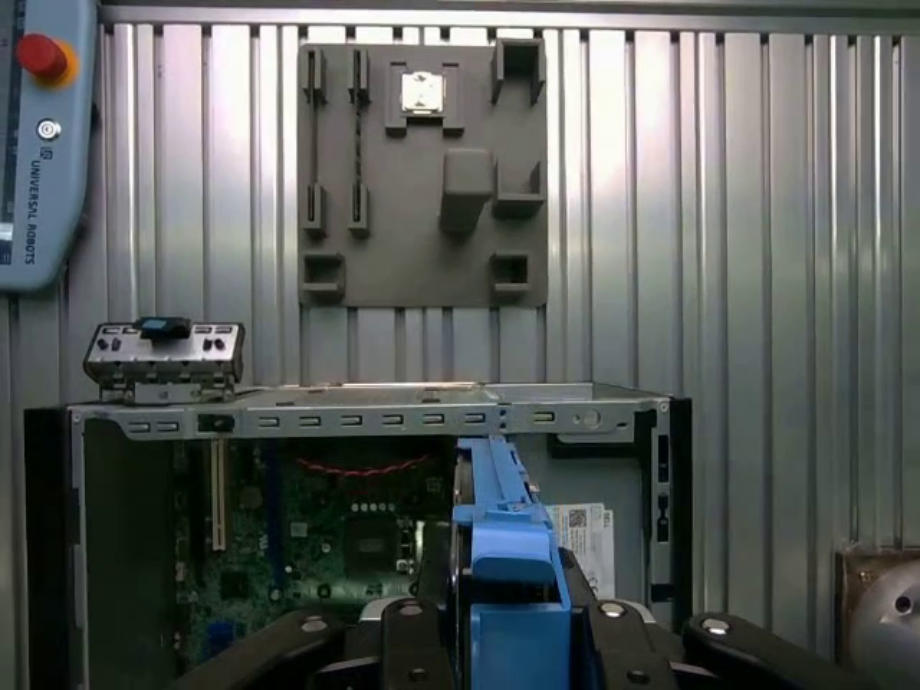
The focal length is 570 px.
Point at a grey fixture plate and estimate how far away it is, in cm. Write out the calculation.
Pixel: (420, 173)
Edge pixels: (421, 45), (424, 306)
Apparent span = √((424 − 421)² + (306 − 45)²) = 261 px
True span ≈ 21.5 cm
Depth = focal length × true span ÷ apparent span = 570 × 21.5 ÷ 261 = 47.0 cm
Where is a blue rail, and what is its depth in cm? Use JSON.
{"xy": [503, 562], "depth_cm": 12.1}
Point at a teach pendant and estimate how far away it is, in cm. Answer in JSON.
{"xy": [43, 144], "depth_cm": 42.8}
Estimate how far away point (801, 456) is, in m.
0.487
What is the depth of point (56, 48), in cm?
41.7
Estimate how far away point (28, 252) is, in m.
0.429
